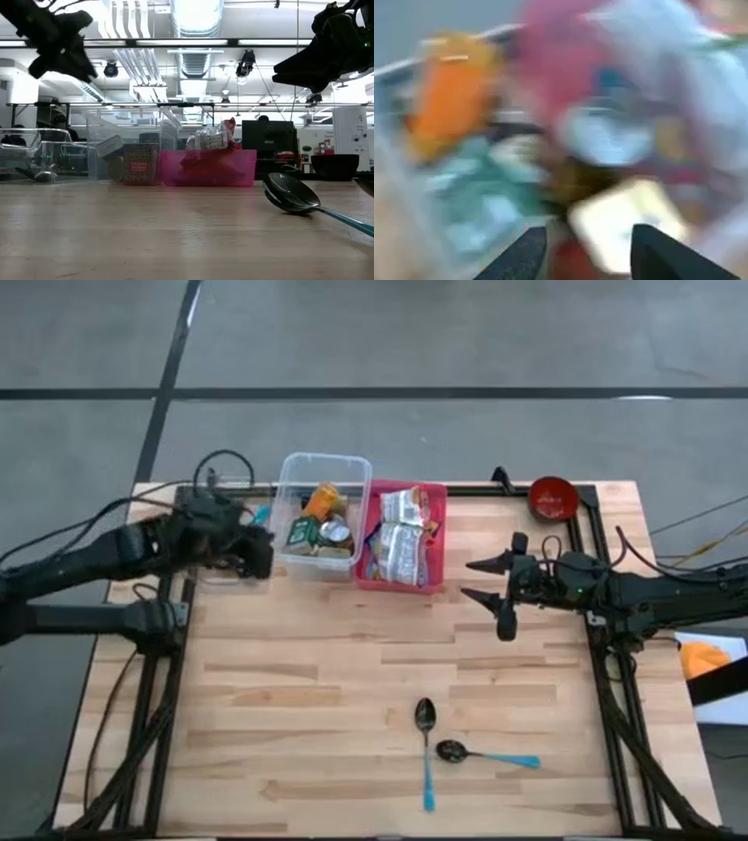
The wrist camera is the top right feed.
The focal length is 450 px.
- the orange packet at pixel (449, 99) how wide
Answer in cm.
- 5.6 centimetres
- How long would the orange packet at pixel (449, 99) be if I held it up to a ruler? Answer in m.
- 0.087 metres
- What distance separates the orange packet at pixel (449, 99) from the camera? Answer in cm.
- 29.8 centimetres
